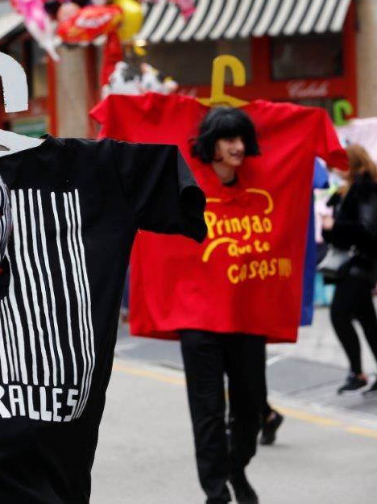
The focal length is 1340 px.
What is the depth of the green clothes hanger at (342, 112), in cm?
1298.4
